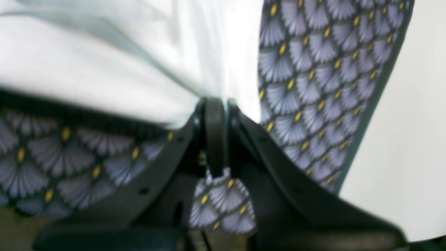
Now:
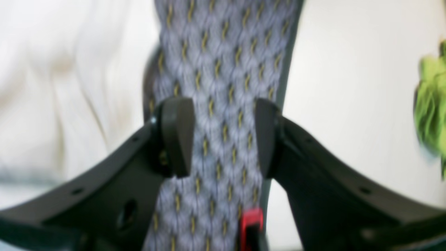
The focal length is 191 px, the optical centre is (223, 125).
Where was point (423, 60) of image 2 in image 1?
out of view
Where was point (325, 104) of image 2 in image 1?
[422, 89]
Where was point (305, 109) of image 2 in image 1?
[402, 90]
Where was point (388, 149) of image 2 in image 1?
out of view
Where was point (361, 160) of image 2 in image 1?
[433, 162]
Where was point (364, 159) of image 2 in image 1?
[436, 161]
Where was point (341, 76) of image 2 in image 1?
out of view
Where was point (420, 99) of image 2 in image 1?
out of view
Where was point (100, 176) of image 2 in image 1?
on the gripper
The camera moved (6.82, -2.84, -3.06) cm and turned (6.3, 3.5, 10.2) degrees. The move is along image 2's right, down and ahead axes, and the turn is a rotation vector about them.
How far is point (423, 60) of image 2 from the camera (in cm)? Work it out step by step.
Match in image 1: out of view, so can't triangulate
Depth ~ 41.3 cm
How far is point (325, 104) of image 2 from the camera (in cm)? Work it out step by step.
Match in image 1: (422, 89)
Lens distortion: small
Without the rotation = (422, 89) rotated by (-6.3, -3.5, -10.2) degrees = (388, 81)
Shift in x = 388 - 325 = 63 px
Pixels from centre = 388 - 223 = 165 px
Depth = (focal length * move right - pixels from centre * move ahead) / shift = (191 * 6.82 - 165 * (-3.06)) / 63 = (1302.62 - (-504.9)) / 63 = 1807.52 / 63 = 28.7 cm
